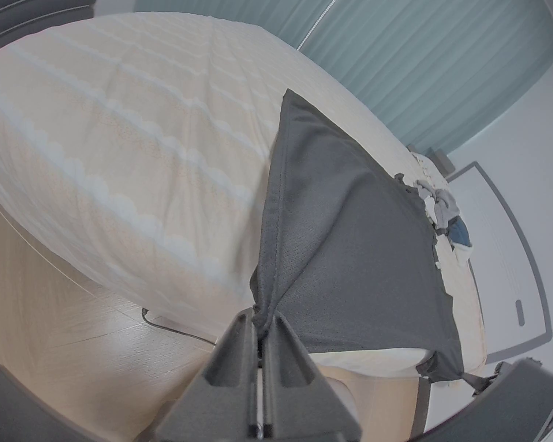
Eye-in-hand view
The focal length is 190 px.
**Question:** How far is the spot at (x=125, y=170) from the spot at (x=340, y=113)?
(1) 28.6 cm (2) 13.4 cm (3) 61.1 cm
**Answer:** (3) 61.1 cm

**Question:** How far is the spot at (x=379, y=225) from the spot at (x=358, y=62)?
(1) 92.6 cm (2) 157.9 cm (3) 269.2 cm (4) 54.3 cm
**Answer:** (2) 157.9 cm

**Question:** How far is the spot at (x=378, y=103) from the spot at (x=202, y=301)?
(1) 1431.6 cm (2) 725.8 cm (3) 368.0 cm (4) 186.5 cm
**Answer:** (4) 186.5 cm

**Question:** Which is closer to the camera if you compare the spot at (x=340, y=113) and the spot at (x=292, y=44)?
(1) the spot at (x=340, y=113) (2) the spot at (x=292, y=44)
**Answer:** (1) the spot at (x=340, y=113)

